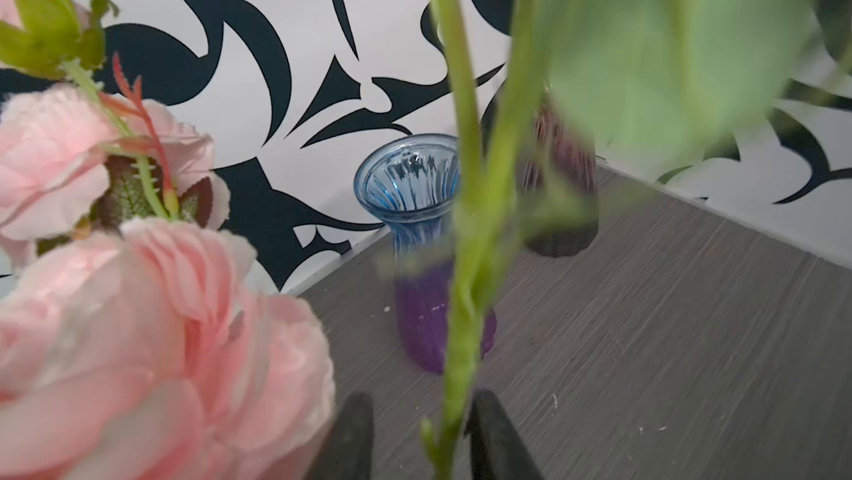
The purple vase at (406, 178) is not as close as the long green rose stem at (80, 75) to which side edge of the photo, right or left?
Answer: left
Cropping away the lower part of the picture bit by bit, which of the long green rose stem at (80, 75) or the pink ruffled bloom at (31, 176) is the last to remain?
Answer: the long green rose stem
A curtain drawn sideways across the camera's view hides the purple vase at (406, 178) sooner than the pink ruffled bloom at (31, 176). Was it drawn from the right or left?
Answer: right
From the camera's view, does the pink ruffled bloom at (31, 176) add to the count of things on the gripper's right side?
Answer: no
